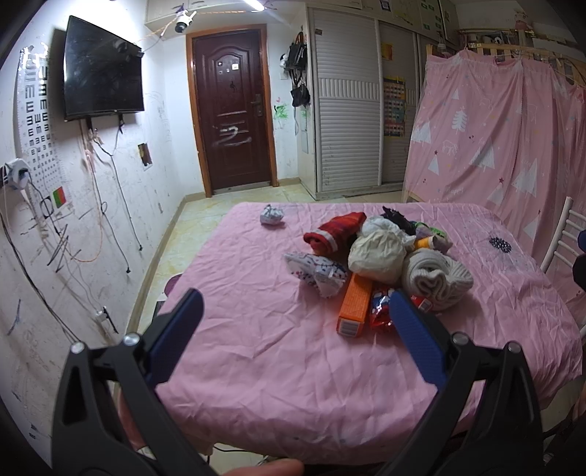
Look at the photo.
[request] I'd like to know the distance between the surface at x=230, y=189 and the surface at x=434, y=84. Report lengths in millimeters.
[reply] 2488
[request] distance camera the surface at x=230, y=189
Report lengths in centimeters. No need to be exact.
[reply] 269
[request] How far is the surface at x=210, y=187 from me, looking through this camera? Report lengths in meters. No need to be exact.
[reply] 2.56
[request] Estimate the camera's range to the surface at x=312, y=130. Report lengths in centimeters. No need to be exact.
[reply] 196
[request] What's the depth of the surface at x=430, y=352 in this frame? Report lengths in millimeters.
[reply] 66
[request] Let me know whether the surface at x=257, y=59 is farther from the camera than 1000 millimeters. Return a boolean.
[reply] True
